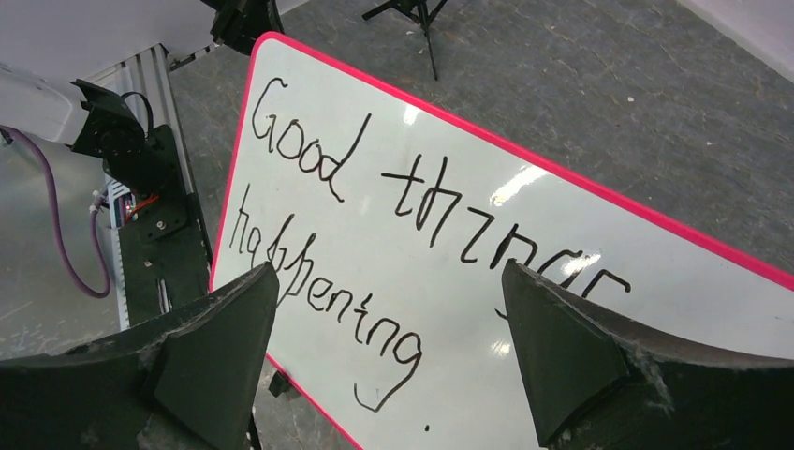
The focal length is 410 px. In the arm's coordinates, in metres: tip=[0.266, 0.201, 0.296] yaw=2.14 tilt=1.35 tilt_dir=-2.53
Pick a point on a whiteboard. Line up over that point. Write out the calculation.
Whiteboard: at (387, 202)
Spot straight below the gripper: (433, 349)
Error right in the picture ≈ -0.026 m
Error up in the picture ≈ 0.097 m
Picture right, in the arm's axes = (cos(yaw), sin(yaw)) = (cos(2.14), sin(2.14)) = (-0.539, 0.842)
Picture up, in the arm's axes = (-sin(yaw), cos(yaw)) = (-0.842, -0.539)
Move = error right × picture right + error up × picture up = -0.026 × (-0.539, 0.842) + 0.097 × (-0.842, -0.539) = (-0.068, -0.074) m
New position = tip + move = (0.266, 0.201) + (-0.068, -0.074) = (0.198, 0.127) m
Distance to move = √((-0.068)² + (-0.074)²) = 0.100 m
Lined up before moving (within 0.02 m)? 0.100 ≥ 0.02, so no
